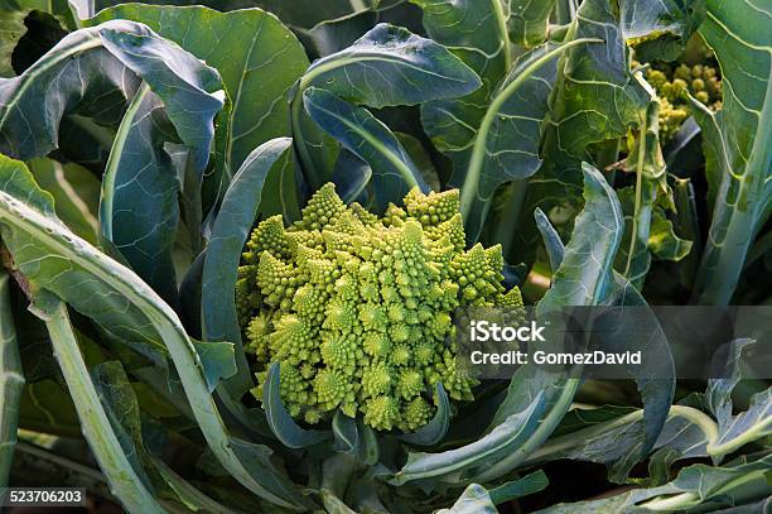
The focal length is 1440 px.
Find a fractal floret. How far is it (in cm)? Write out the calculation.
Pixel: (365, 306)
Opposite edges: (246, 339), (501, 270)
Apparent size = sqrt((501 - 246)**2 + (339 - 270)**2) = 264 px
Physical size ~ 15.0 cm
Distance = focal length * physical size / apparent size = 1440 * 15.0 / 264 = 81.8 cm
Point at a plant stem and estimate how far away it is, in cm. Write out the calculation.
Pixel: (637, 197)
Opposite edges: (628, 277), (646, 116)
Apparent size = sqrt((646 - 628)**2 + (277 - 116)**2) = 162 px
Physical size ~ 9.6 cm
Distance = focal length * physical size / apparent size = 1440 * 9.6 / 162 = 85.3 cm
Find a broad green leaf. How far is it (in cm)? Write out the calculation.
Pixel: (559, 296)
Opposite edges: (496, 478), (609, 187)
Apparent size = sqrt((609 - 496)**2 + (478 - 187)**2) = 312 px
Physical size ~ 16.6 cm
Distance = focal length * physical size / apparent size = 1440 * 16.6 / 312 = 76.6 cm
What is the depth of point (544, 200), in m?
0.94
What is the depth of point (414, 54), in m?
0.82
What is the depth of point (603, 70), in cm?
86.0
